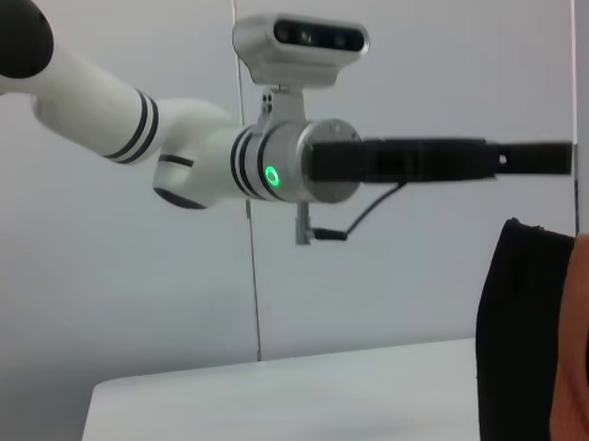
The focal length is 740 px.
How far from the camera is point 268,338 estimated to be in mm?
888

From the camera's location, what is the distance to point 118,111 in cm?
54.5

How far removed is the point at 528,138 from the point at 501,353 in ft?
2.284

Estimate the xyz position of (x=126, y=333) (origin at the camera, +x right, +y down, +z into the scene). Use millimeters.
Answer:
(-194, 131, 853)

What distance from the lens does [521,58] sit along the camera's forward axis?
0.917 meters

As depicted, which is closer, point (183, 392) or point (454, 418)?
point (454, 418)

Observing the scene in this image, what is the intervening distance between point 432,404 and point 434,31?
0.441 m

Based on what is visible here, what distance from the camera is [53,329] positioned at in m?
0.836

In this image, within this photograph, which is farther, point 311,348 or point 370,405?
point 311,348

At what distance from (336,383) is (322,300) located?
136 millimetres

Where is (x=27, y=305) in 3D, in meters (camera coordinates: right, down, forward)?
(-0.298, 0.095, 0.829)

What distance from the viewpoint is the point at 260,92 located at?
0.856 meters

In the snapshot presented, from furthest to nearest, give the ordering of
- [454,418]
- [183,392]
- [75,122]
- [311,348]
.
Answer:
1. [311,348]
2. [183,392]
3. [454,418]
4. [75,122]

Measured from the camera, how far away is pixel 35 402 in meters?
0.836

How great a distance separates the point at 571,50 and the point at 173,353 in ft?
1.976

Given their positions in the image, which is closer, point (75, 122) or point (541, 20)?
point (75, 122)

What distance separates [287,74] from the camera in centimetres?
51.1

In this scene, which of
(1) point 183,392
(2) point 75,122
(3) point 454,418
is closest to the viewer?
(2) point 75,122

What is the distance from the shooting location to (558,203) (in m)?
0.947

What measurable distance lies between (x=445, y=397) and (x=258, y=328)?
0.827 feet

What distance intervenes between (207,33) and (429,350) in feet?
1.467

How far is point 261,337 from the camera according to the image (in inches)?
34.89

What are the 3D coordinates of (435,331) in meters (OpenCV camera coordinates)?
(0.176, 0.138, 0.927)
